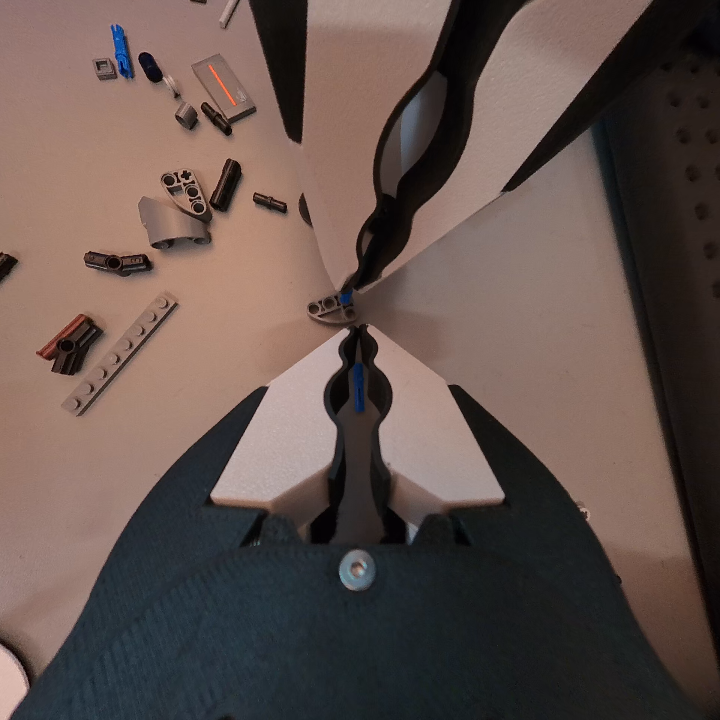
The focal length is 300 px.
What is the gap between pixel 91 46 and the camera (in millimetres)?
147

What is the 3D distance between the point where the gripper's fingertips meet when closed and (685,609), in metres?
0.240

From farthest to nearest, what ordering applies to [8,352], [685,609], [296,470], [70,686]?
[685,609]
[8,352]
[296,470]
[70,686]

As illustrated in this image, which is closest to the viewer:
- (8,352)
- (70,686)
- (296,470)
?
(70,686)

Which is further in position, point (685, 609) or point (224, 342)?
point (685, 609)

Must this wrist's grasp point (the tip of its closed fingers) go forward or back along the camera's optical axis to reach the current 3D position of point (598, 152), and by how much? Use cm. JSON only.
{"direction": "forward", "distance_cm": 3.5}

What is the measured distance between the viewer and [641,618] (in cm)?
16.5

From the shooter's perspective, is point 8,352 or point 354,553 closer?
point 354,553

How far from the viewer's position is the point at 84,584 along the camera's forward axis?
0.423 feet

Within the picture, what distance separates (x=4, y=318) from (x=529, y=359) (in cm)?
25.4

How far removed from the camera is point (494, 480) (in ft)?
0.220

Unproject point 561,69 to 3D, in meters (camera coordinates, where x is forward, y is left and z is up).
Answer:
(0.064, -0.043, 0.061)

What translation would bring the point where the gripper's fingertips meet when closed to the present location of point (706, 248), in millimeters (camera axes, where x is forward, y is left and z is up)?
(12, -188, 45)

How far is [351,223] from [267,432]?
0.213 ft

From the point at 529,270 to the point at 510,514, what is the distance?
0.155 metres

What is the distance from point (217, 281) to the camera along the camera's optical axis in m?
0.148

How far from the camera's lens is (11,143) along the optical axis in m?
0.139

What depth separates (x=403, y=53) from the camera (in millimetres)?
58

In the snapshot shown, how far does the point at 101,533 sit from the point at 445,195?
189 millimetres

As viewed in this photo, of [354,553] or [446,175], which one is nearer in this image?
[354,553]

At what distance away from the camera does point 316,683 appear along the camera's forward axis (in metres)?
0.038

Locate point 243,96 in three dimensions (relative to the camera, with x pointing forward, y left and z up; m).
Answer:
(0.154, 0.059, 0.134)

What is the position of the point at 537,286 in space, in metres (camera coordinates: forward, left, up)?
(0.173, -0.102, 0.042)

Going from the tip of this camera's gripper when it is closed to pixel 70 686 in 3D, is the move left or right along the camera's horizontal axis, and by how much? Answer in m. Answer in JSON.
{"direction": "left", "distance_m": 0.039}

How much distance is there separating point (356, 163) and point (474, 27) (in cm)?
3.4

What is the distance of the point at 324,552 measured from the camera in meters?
0.051

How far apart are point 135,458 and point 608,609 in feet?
0.545
